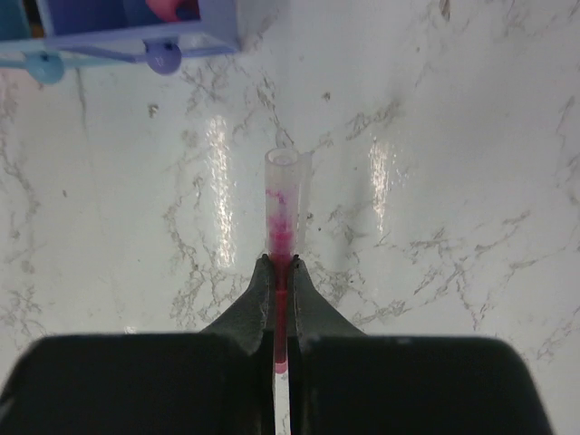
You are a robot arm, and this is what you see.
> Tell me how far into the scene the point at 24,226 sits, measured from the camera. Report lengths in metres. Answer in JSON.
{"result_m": 0.290}
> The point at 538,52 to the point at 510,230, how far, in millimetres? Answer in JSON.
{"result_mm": 108}
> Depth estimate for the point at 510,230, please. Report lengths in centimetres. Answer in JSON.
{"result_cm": 23.3}
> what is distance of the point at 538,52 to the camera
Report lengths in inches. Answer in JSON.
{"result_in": 7.8}
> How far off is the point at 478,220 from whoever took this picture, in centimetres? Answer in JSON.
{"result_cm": 23.4}
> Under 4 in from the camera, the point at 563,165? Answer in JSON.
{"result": false}
